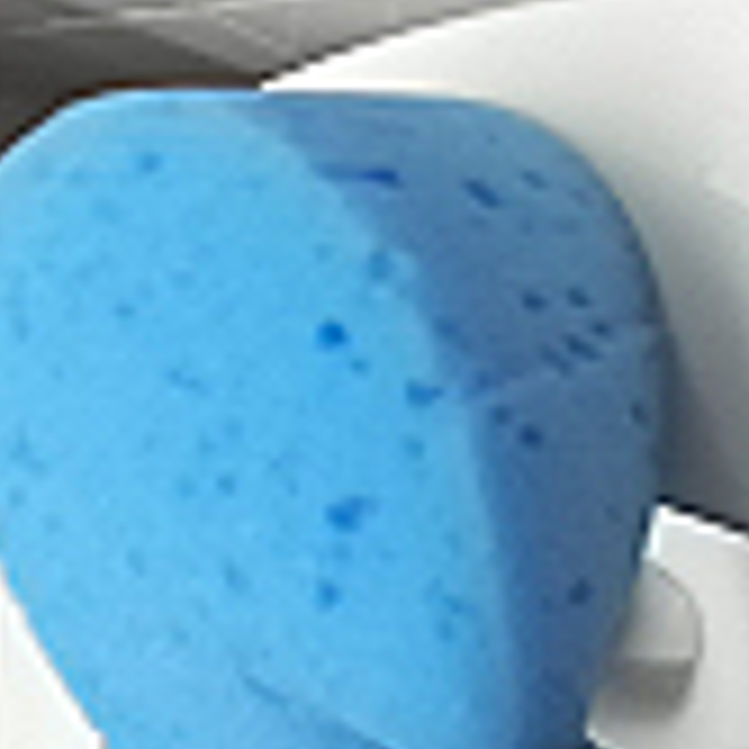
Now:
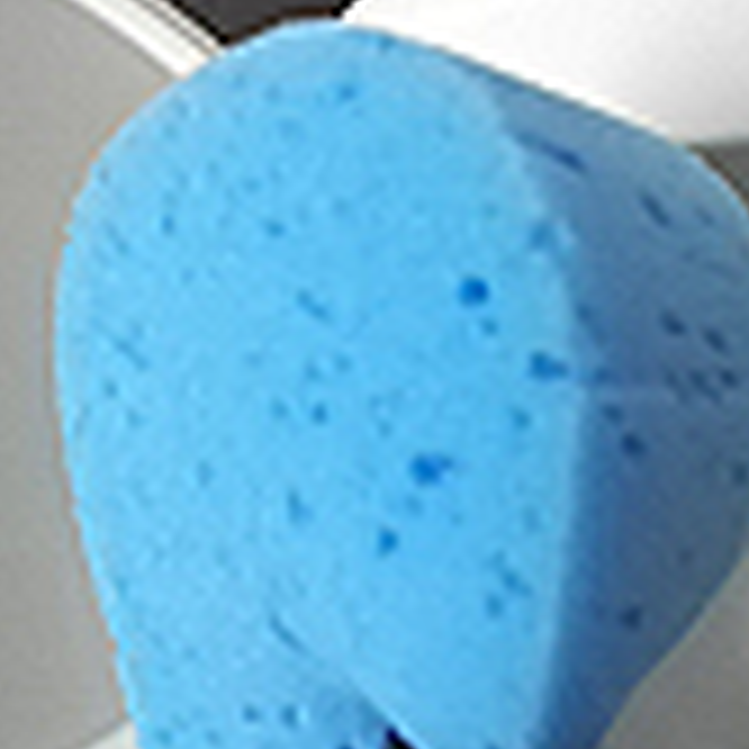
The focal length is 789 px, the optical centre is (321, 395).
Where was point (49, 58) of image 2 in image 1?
out of view
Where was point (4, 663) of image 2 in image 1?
out of view
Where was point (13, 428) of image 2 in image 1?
out of view
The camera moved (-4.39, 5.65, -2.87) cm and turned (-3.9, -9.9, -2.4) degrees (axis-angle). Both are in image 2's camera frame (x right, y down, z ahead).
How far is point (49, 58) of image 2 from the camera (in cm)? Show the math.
Same point in image 1: out of view, so can't triangulate
Estimated depth ≈ 29.0 cm
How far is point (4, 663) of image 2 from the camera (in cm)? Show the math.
Same point in image 1: out of view, so can't triangulate
Estimated depth ≈ 32.7 cm
